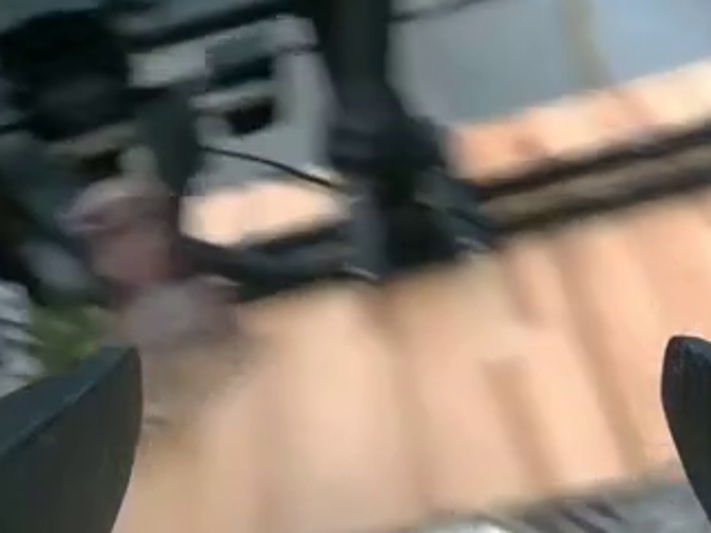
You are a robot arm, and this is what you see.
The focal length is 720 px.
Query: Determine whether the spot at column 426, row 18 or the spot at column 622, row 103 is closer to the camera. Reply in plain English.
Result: The spot at column 622, row 103 sits closer.
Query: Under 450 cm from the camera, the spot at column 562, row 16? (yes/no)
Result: yes
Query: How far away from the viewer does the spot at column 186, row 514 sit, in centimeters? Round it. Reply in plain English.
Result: Looks like 57 cm.
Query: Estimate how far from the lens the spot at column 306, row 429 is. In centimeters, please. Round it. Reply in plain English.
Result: Depth: 60 cm.
